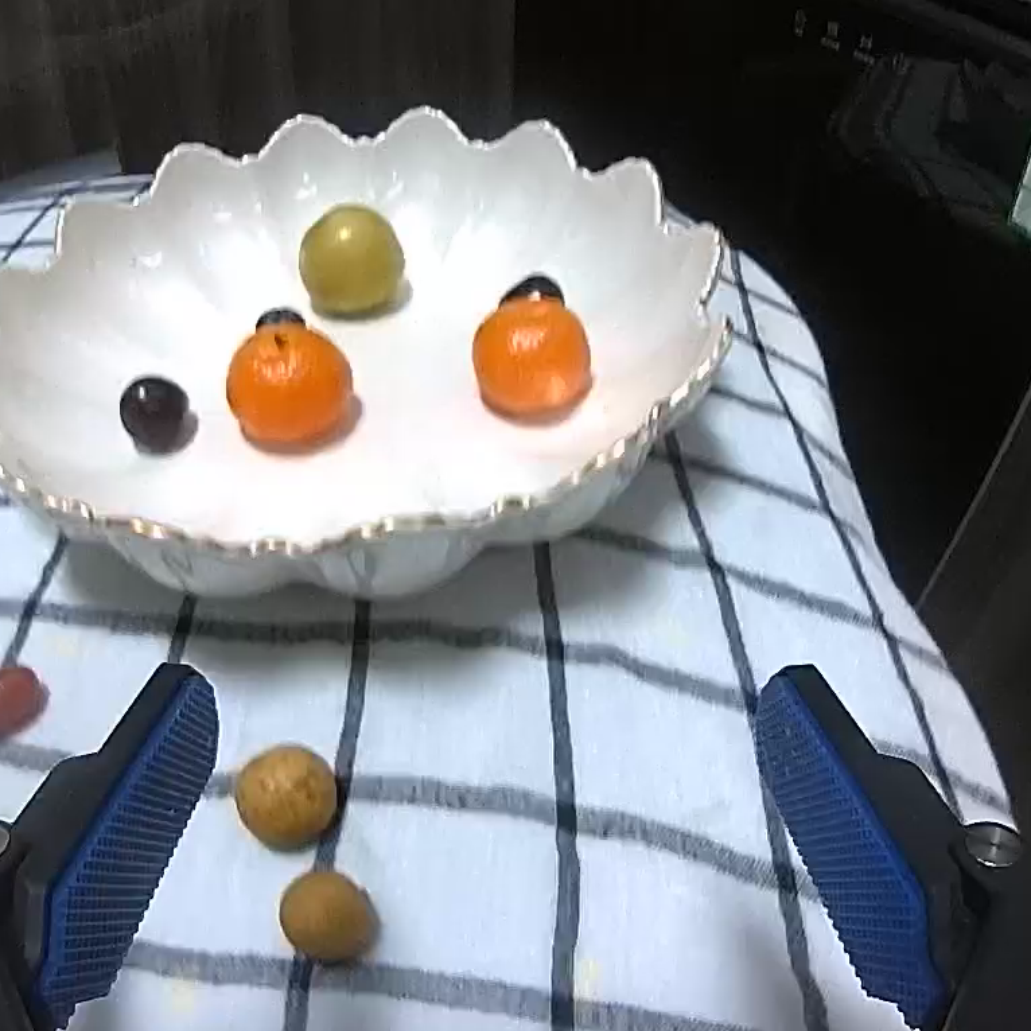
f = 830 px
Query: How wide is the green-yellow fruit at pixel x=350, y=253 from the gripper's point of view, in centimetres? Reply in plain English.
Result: The real-world width of the green-yellow fruit at pixel x=350, y=253 is close to 4.7 centimetres.
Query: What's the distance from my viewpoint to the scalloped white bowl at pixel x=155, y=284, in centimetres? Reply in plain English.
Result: From where the picture was taken, the scalloped white bowl at pixel x=155, y=284 is about 36.8 centimetres away.
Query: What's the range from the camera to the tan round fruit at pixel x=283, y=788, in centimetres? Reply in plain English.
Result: The tan round fruit at pixel x=283, y=788 appears at a camera distance of 19.0 centimetres.
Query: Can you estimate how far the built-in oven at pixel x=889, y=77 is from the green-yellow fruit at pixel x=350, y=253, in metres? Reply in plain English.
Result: Measured in 3D, the distance from the green-yellow fruit at pixel x=350, y=253 to the built-in oven at pixel x=889, y=77 is 0.343 metres.
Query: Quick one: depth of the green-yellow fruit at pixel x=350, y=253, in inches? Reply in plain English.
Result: From where the picture was taken, the green-yellow fruit at pixel x=350, y=253 is about 14.0 inches away.
